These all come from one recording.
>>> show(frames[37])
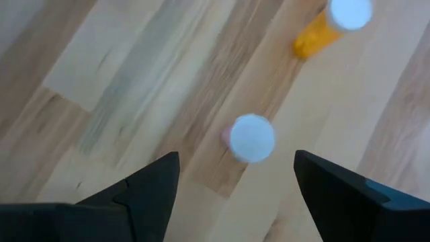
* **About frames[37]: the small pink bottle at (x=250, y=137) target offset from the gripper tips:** right by 0.9 cm, then up by 0.5 cm, then forward by 1.9 cm
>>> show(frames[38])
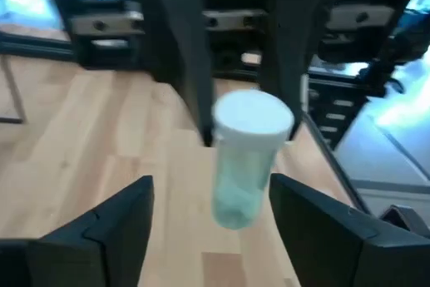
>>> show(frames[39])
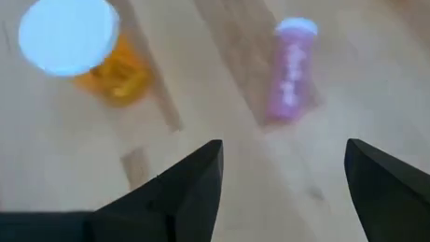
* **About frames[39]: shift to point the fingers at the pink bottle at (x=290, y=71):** right by 1.2 cm, then up by 0.0 cm
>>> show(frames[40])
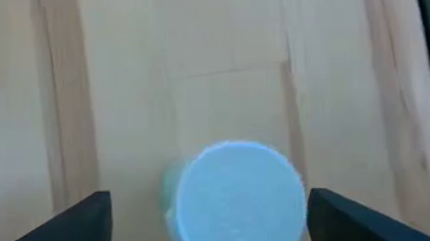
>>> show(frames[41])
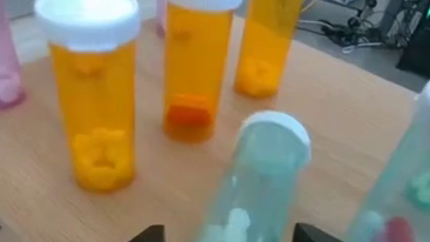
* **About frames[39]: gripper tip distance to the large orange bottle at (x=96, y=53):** 9.6 cm
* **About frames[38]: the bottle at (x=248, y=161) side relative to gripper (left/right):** right
